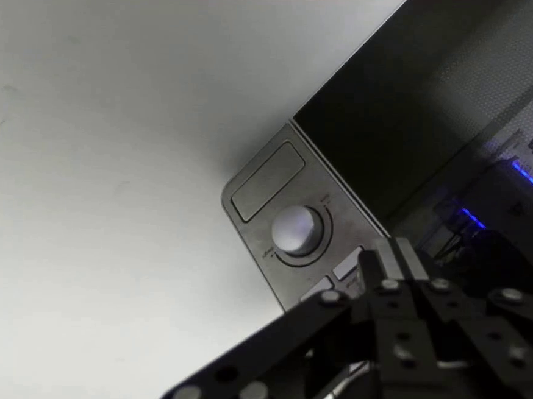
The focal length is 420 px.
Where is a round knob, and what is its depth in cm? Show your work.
Position in the image: (296, 231)
Endpoints: (271, 231), (324, 231)
Size in the image = 324 - 271 = 53 px
True size ≈ 3.3 cm
Distance from the camera = focal length * true size / size in the image = 420 * 3.3 / 53 = 26.2 cm
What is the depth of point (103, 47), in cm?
20.7
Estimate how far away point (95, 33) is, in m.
0.200
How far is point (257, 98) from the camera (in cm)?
28.0
